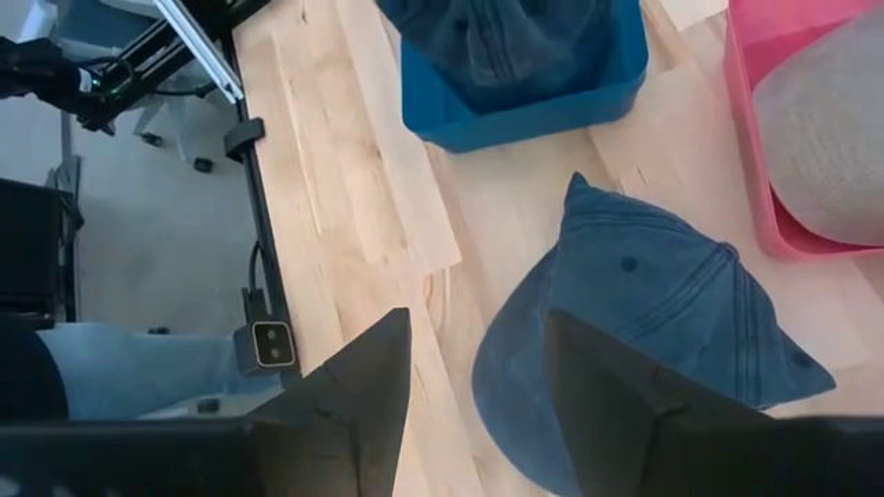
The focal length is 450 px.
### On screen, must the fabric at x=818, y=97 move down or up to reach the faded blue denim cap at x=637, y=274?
Down

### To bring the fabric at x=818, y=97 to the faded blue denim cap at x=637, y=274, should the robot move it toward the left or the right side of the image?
Left

